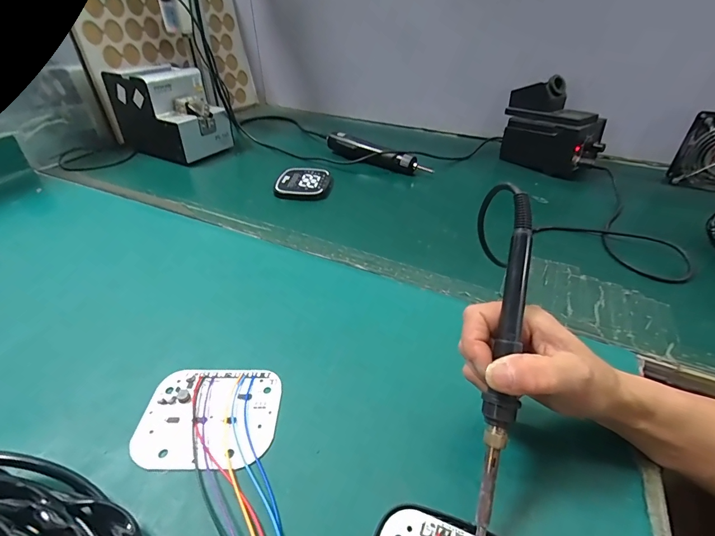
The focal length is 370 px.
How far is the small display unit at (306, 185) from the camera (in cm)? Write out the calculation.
Edges: (274, 185), (332, 185)
Real size across the line of sight ~ 10.0 cm
Size in pixels = 332 - 274 = 58 px
Distance from the camera = focal length * real size / size in pixels = 370 * 10.0 / 58 = 63.8 cm
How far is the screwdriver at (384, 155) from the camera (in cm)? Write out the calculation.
Edges: (326, 138), (434, 172)
Real size across the line of sight ~ 22.1 cm
Size in pixels = sqrt((434 - 326)**2 + (172 - 138)**2) = 113 px
Distance from the camera = focal length * real size / size in pixels = 370 * 22.1 / 113 = 72.4 cm
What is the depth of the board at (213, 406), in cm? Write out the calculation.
Edges: (138, 422), (277, 422)
Real size across the line of sight ~ 10.9 cm
Size in pixels = 277 - 138 = 139 px
Distance from the camera = focal length * real size / size in pixels = 370 * 10.9 / 139 = 29.0 cm
